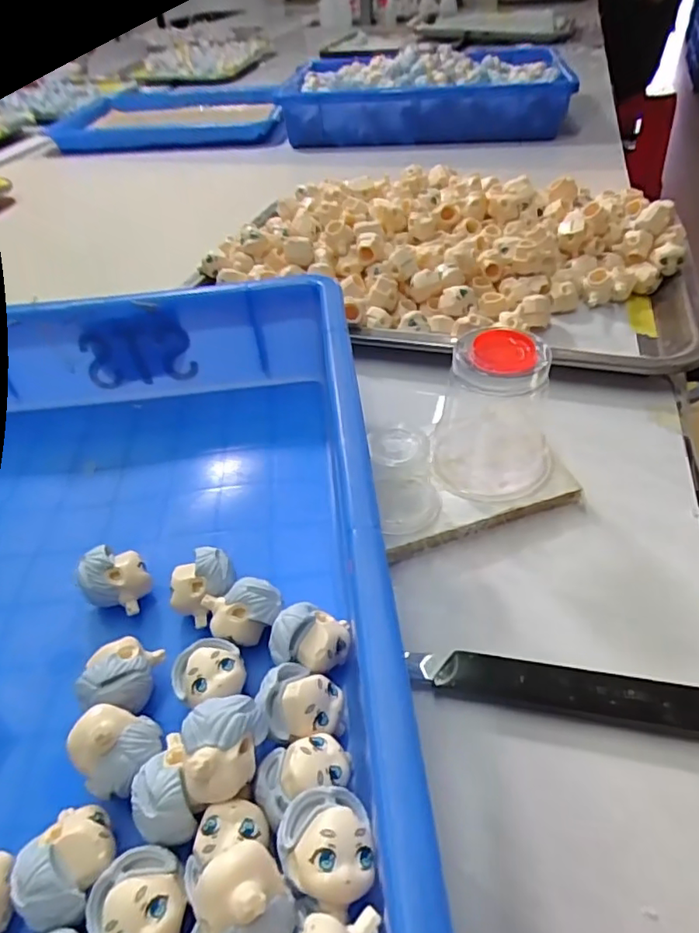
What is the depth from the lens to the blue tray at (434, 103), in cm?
73.7
